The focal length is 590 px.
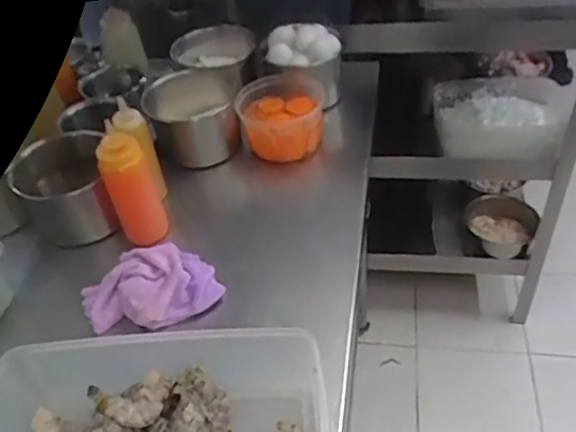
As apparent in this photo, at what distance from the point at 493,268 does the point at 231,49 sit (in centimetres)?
87.1

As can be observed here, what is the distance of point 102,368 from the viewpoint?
0.634 m

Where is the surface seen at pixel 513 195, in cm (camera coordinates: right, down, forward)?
(60.6, -5.6, 158.0)

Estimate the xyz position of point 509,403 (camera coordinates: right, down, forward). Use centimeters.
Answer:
(57.5, 48.4, 151.9)

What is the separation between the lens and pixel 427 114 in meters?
1.345

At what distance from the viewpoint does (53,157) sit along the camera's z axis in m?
0.834

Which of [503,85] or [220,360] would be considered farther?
[503,85]

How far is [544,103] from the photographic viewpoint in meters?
1.332

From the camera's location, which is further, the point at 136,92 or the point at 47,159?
the point at 136,92

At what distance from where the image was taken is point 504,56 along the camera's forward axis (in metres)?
1.291

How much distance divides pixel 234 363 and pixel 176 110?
0.539 metres

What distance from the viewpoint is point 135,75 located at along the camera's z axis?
1.019 metres

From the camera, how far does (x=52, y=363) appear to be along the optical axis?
0.619 meters

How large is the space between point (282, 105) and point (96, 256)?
0.374m

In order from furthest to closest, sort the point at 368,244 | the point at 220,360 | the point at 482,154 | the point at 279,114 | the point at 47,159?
the point at 368,244
the point at 482,154
the point at 279,114
the point at 47,159
the point at 220,360

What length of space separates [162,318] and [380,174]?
732 mm

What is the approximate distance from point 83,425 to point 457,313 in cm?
122.7

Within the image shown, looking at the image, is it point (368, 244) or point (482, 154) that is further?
point (368, 244)

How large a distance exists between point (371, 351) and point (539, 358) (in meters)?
0.431

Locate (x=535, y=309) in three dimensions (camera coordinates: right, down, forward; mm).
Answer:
(662, 251, 1572)

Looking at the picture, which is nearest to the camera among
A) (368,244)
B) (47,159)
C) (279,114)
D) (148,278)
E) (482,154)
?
(148,278)

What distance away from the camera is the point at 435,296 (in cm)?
165.0

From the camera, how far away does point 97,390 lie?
2.082 feet
